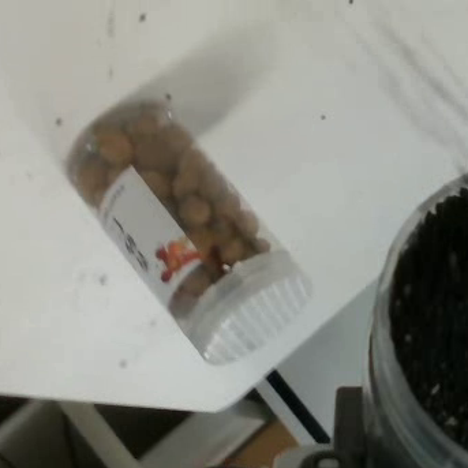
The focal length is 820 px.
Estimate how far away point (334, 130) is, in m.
0.564
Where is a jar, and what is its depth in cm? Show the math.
Location: (184, 228)
Edge pixels: (98, 118), (272, 338)
Size in pixels = sqrt((272 - 98)^2 + (338 - 118)^2) = 280 px
Physical size ≈ 13.4 cm
Depth = focal length * physical size / size in pixels = 820 * 13.4 / 280 = 39.2 cm
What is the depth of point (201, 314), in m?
0.374
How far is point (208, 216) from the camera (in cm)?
38.4
